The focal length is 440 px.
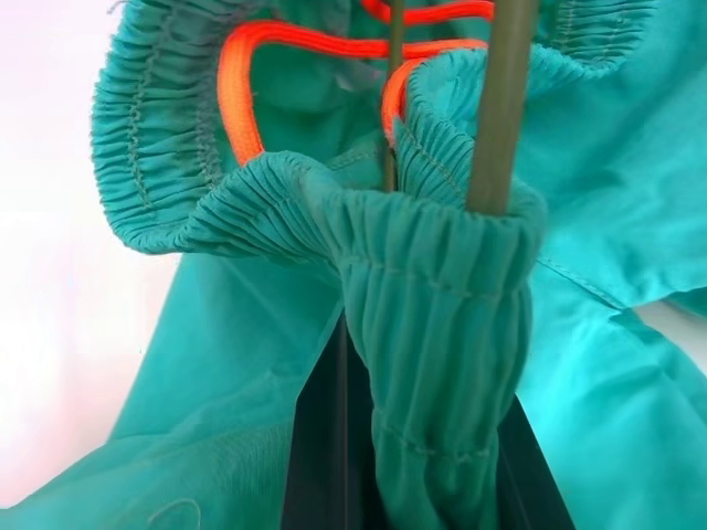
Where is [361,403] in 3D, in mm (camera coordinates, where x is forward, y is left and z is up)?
(62, -1, -20)

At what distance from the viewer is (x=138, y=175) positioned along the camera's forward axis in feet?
0.321

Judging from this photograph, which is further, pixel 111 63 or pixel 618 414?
pixel 618 414

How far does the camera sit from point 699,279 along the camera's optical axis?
0.490 ft

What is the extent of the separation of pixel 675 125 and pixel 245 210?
144 mm

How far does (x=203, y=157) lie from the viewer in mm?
103

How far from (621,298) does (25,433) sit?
0.711 ft

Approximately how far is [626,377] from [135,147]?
180 mm

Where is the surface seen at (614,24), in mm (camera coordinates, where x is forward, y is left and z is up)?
(120, -73, 68)

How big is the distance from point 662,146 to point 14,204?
0.267m

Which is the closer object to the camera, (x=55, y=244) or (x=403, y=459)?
(x=403, y=459)

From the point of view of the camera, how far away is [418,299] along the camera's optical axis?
0.174ft

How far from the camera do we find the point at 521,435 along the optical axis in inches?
2.41

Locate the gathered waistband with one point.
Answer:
(442, 288)

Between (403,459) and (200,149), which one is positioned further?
(200,149)

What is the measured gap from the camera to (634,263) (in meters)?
0.154

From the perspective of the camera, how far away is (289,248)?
0.260 feet

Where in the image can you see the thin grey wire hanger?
[503, 112]

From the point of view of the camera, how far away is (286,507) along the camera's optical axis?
54mm
